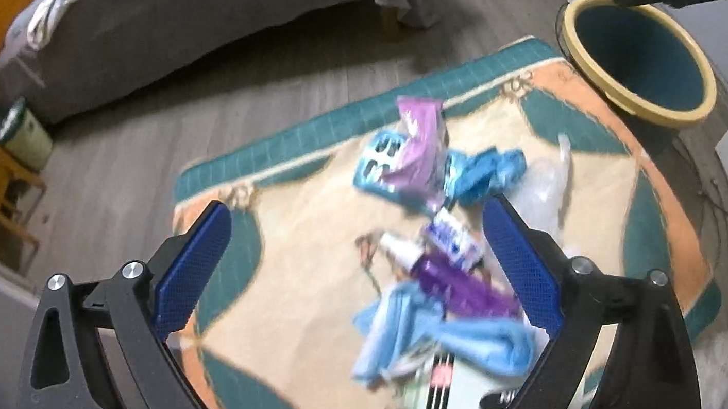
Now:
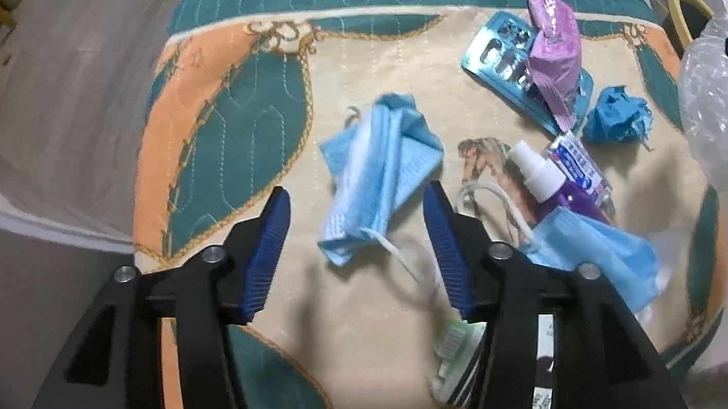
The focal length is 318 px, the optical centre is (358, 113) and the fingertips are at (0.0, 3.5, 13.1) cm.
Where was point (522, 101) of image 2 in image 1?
[399, 197]
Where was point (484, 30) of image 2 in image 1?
[365, 153]
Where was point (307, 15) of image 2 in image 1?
[250, 178]
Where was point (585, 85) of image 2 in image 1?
[456, 162]
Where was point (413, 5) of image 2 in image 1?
[314, 152]
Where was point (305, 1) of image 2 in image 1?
[248, 168]
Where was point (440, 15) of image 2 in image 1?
[333, 153]
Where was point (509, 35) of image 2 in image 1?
[385, 149]
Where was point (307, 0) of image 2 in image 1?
[249, 167]
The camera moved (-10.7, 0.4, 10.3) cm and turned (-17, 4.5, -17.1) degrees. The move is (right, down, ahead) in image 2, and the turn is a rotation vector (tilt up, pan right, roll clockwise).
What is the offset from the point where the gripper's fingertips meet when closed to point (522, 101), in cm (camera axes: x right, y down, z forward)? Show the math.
In image 1: (399, 197)
Lens distortion: too large to triangulate
Depth by eye ≈ 19.1 cm
Right of the camera ≈ 10.9 cm
Down from the camera ≈ -0.8 cm
Offset = (right, down, depth) - fingertips = (10.9, -0.8, 19.1) - (0.0, 3.5, 13.1) = (10.9, -4.3, 6.0) cm
Between the fingers? no
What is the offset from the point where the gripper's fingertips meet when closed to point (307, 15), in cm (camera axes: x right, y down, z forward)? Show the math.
In image 1: (250, 178)
Lens distortion: too large to triangulate
Depth by eye ≈ 21.4 cm
Right of the camera ≈ -3.6 cm
Down from the camera ≈ -6.9 cm
Offset = (right, down, depth) - fingertips = (-3.6, -6.9, 21.4) - (0.0, 3.5, 13.1) = (-3.6, -10.4, 8.3) cm
Between the fingers? no
